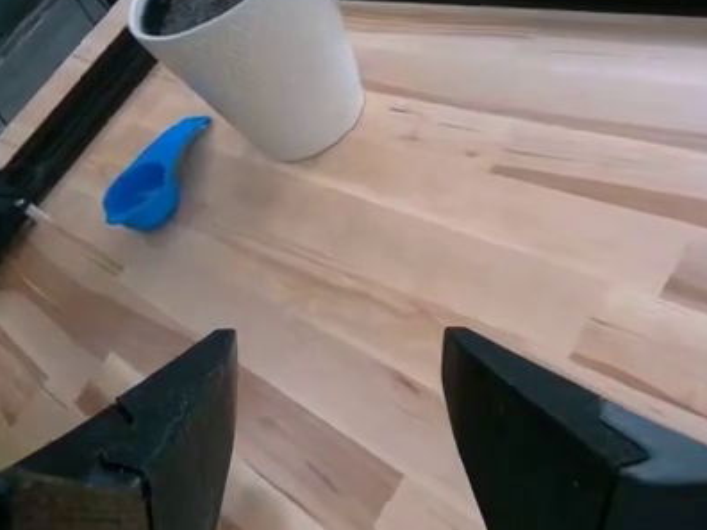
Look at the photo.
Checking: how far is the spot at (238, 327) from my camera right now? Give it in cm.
37.5cm

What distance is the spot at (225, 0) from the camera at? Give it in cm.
35.5cm

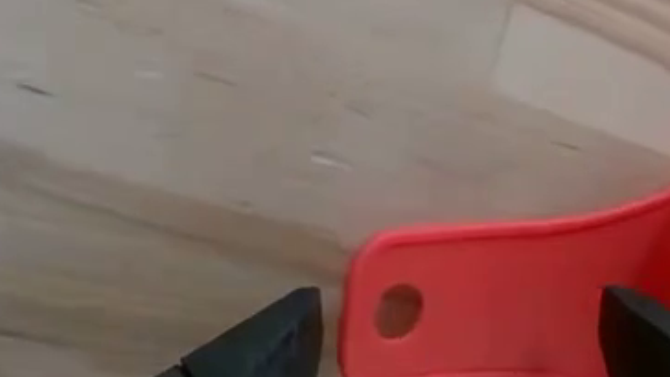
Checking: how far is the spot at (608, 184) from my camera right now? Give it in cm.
11.7cm

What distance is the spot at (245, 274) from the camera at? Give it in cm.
10.9cm

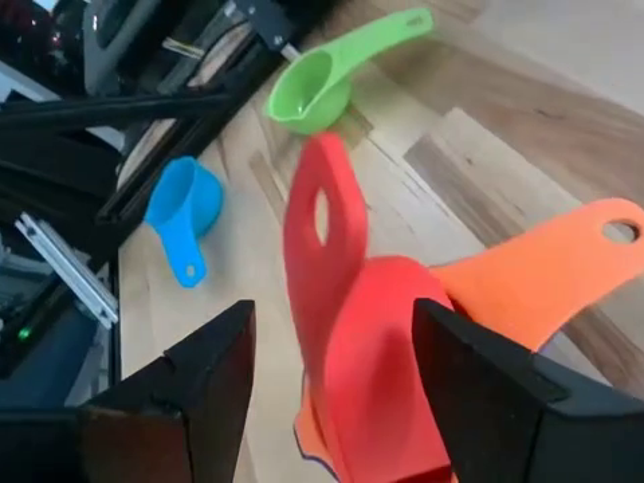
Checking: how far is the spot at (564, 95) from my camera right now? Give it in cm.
23.1cm

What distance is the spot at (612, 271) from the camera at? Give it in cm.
13.8cm

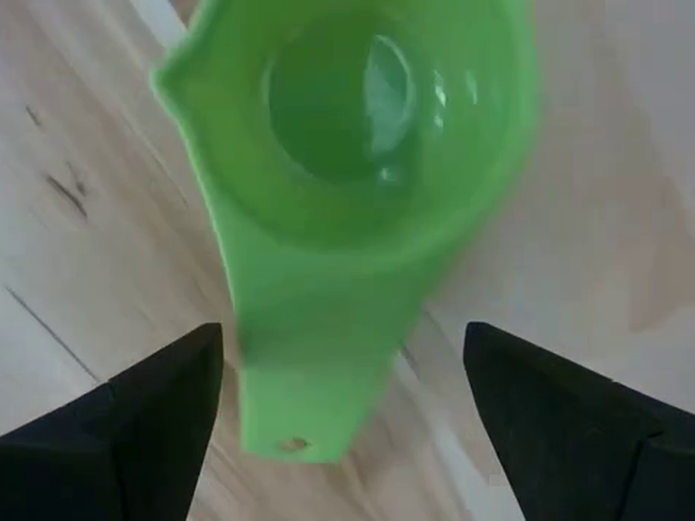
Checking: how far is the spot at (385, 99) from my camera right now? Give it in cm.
12.2cm

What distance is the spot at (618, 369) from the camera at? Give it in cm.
15.4cm

